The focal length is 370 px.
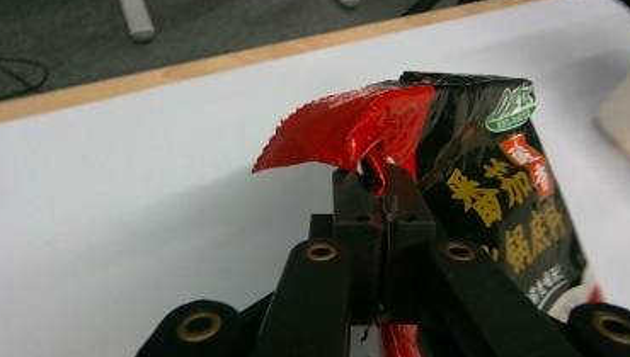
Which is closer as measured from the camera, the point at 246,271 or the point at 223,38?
the point at 246,271

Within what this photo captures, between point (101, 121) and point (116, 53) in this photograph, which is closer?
point (101, 121)

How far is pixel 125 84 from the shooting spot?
0.882ft

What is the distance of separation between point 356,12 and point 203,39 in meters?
0.592

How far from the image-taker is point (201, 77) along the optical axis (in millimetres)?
267

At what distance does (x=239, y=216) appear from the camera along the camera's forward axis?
0.691 ft

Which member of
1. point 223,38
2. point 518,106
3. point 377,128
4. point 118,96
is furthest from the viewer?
point 223,38

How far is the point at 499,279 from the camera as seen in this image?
0.063 metres

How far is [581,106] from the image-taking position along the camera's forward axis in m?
0.295

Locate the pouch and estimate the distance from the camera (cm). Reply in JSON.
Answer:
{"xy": [484, 199], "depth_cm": 12.9}

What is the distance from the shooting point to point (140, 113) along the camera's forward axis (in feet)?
0.794

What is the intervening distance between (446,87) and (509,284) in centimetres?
8.6

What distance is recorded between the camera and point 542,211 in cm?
14.6

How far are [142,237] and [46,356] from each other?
0.063m

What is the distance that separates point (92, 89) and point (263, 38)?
110.1 cm

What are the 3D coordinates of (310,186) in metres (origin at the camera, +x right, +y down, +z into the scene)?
(-0.002, 0.005, 0.227)

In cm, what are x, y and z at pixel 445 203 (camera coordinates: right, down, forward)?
(4.5, 0.9, 12.5)

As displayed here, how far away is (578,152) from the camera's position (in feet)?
0.875
